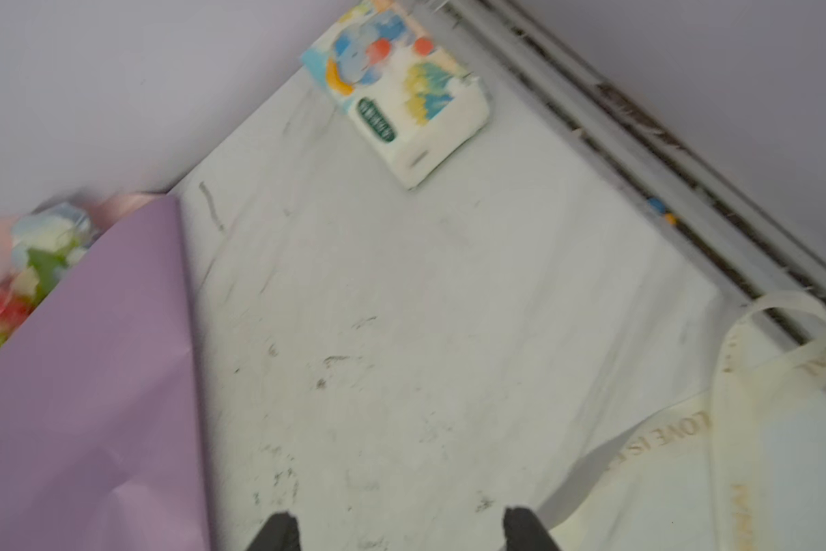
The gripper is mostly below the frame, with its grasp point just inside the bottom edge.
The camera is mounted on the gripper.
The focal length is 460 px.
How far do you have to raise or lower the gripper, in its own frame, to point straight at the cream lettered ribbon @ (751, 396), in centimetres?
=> It's 9.0 centimetres down.
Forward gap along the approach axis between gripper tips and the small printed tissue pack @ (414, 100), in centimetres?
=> That'd be 28.5 centimetres.
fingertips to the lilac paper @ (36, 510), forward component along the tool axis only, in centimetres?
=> 17.6 centimetres ahead.
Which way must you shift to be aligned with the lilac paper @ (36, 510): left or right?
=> Left.
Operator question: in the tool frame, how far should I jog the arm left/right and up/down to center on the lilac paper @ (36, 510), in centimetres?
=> You'd move 26.8 centimetres left and 22.0 centimetres down.
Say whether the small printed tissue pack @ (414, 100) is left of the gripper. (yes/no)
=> no
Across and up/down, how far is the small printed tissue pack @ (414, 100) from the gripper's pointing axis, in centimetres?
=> Shift 1.8 centimetres right and 4.1 centimetres up.
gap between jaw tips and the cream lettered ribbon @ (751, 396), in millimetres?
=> That's about 265 millimetres.
